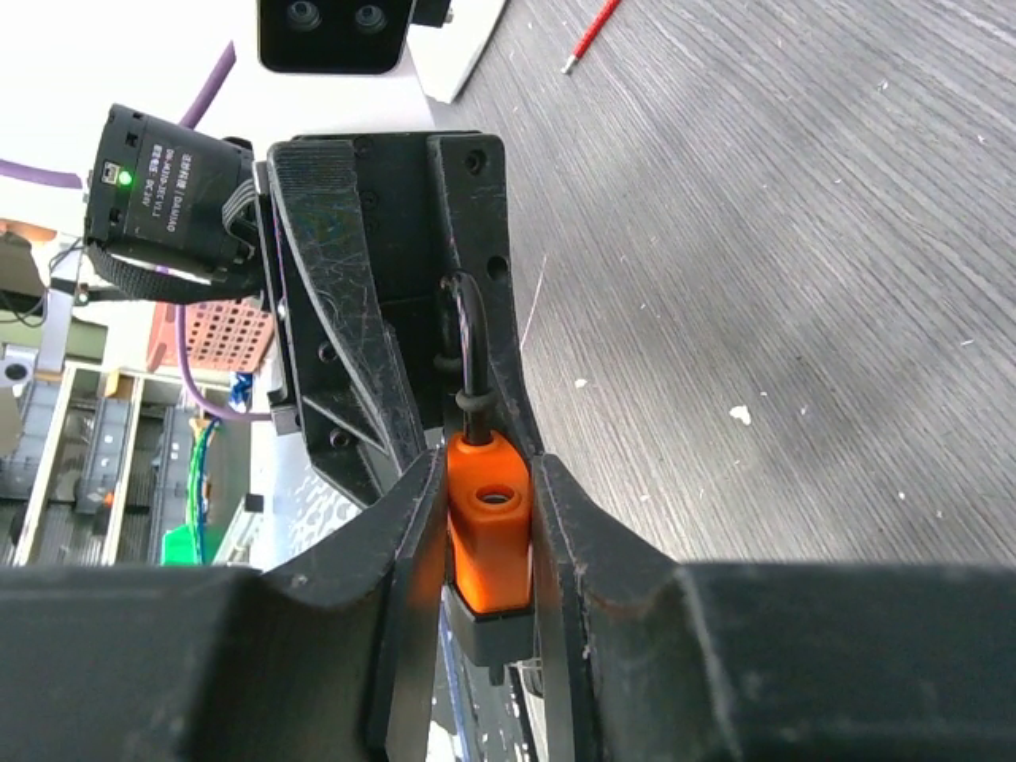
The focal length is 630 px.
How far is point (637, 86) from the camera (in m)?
0.34
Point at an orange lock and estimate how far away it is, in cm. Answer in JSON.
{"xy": [488, 475], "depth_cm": 14.2}
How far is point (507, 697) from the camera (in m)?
0.35
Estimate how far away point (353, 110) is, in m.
0.19
